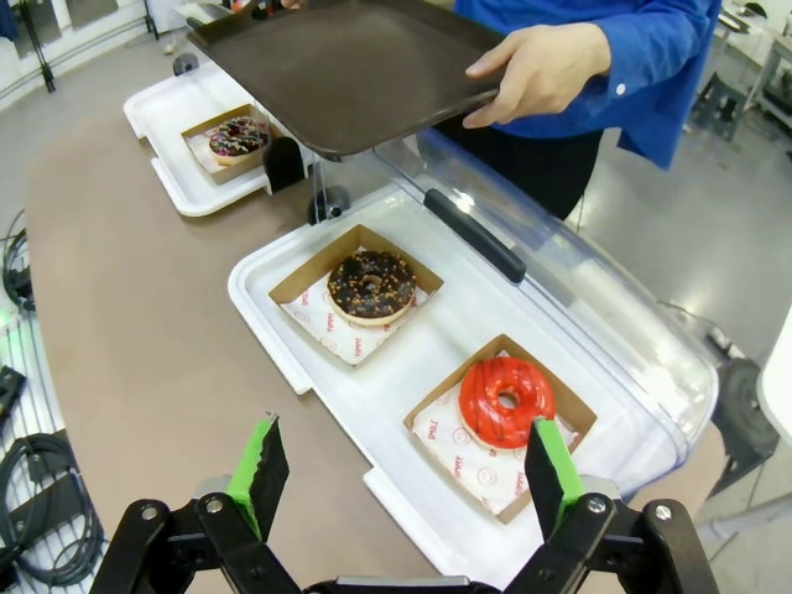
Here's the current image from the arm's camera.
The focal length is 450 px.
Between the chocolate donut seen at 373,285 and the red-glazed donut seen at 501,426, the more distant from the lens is the chocolate donut.
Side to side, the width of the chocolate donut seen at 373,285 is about 9.3 centimeters.
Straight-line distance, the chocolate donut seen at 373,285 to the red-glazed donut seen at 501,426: 20.0 centimeters.
